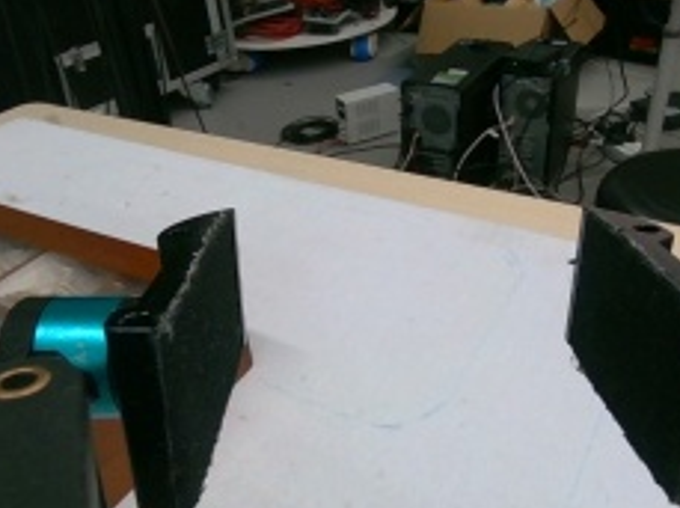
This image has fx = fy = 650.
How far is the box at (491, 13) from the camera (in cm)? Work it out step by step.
Physical span ≈ 67.4 cm
Edges: (424, 18), (596, 7)
Apparent span = √((596 - 424)² + (18 - 7)²) = 172 px
Distance = focal length · physical span / apparent span = 650 · 67.4 / 172 = 254.7 cm
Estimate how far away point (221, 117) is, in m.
2.486
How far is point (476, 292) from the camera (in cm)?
39.9
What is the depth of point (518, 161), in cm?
176.1
